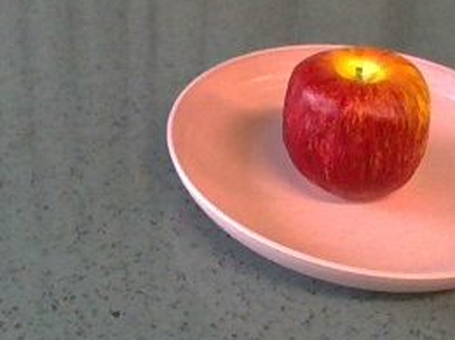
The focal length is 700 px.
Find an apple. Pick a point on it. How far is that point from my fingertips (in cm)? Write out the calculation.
Where the fingertips would meet: at (242, 228), depth ≈ 10.2 cm
Apple: at (358, 98), depth ≈ 30.5 cm
Forward = object depth − fingertip depth = 30.5 − 10.2 = 20.3 cm
Right of the fingertips ≈ 6.9 cm
Down from the fingertips ≈ -1.4 cm
Total distance = √(forward² + right² + down²) = √(20.3² + 6.9² + (-1.4)²) = 21.5 cm
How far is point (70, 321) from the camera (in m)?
0.28
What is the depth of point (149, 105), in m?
0.42
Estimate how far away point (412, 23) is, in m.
0.54
